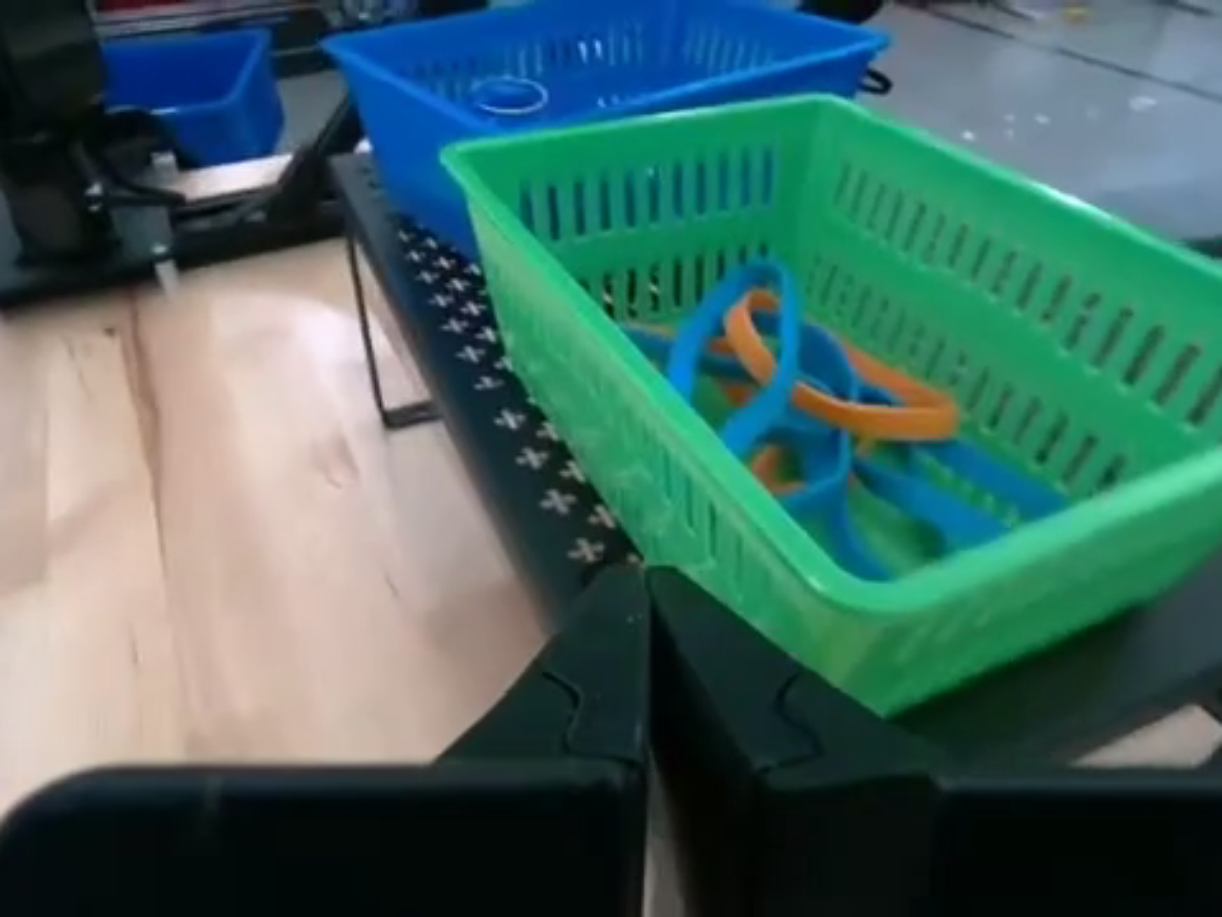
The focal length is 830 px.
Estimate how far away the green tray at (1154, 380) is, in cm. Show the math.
Physical span ≈ 15.6 cm
Opposite edges: (477, 237), (1205, 555)
Span in pixels = √((1205 - 477)² + (555 - 237)²) = 794 px
Depth = focal length × physical span / span in pixels = 830 × 15.6 / 794 = 16.3 cm
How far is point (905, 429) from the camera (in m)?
0.194
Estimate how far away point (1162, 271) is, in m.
0.164
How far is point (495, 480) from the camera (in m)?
0.190
